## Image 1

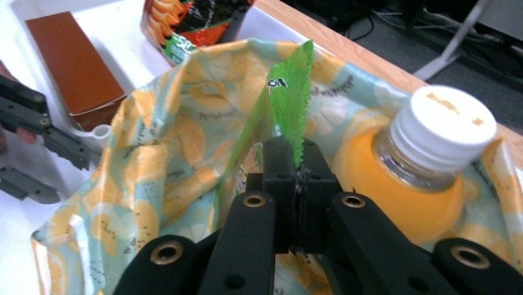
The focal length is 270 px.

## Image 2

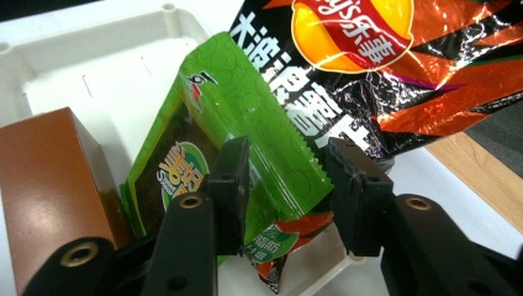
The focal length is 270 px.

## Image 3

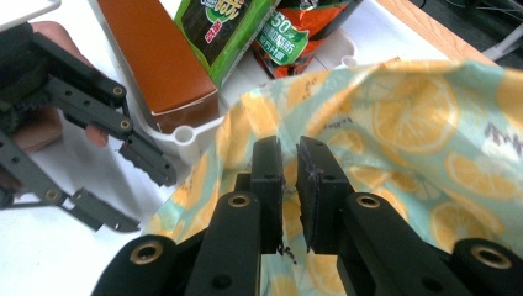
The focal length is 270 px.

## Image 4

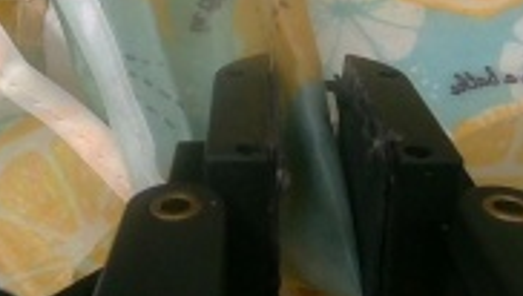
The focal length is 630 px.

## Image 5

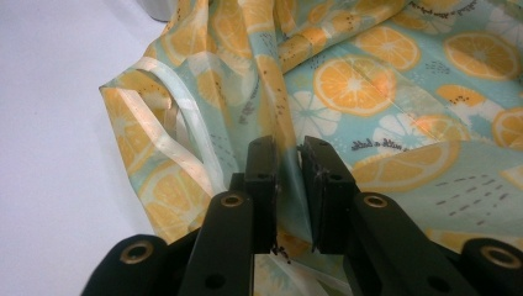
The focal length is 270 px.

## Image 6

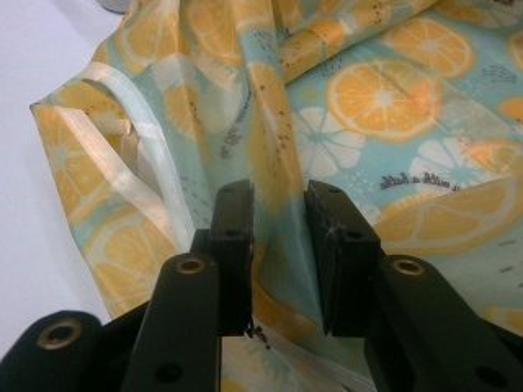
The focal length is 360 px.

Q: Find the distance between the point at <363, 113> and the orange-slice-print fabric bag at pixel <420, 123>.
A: Straight line: 2.7 cm.
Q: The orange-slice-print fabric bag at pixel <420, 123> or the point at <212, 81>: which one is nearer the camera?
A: The point at <212, 81> is nearer the lens.
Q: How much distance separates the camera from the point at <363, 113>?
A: That's 17.2 cm.
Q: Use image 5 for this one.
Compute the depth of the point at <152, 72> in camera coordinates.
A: Around 12.7 cm.
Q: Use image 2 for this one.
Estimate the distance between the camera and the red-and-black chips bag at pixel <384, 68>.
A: It's about 12.9 cm away.
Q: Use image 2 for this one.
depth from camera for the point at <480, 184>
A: Somewhere near 28.9 cm.
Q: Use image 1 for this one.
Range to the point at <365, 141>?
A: 12.5 cm, roughly.
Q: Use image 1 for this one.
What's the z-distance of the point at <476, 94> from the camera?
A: The depth is 133.0 cm.
